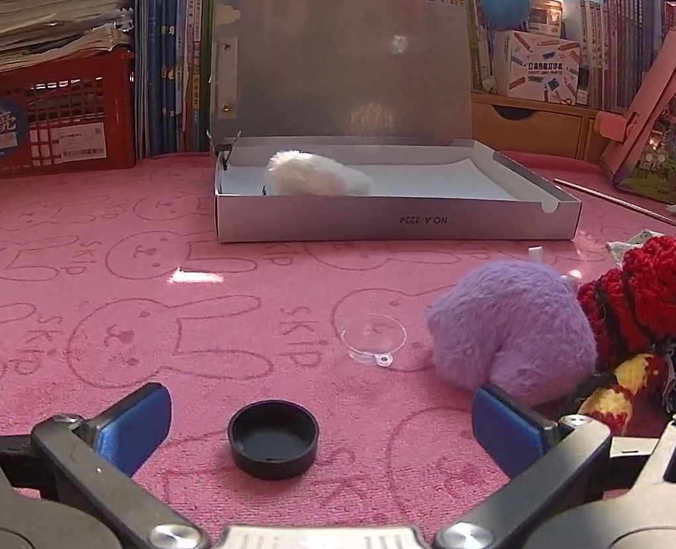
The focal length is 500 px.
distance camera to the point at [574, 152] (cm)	65
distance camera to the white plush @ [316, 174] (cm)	33
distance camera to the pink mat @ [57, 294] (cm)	27
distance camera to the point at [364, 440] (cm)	19
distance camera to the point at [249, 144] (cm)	53
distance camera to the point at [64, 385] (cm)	20
